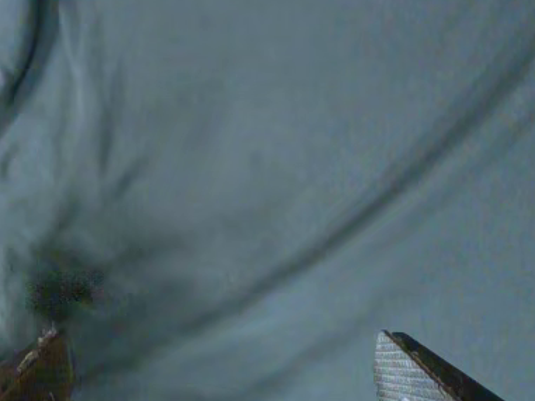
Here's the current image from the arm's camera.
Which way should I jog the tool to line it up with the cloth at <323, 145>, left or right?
Right for the cloth at <323, 145>.
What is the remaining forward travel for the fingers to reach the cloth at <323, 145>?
Something like 0.160 m.
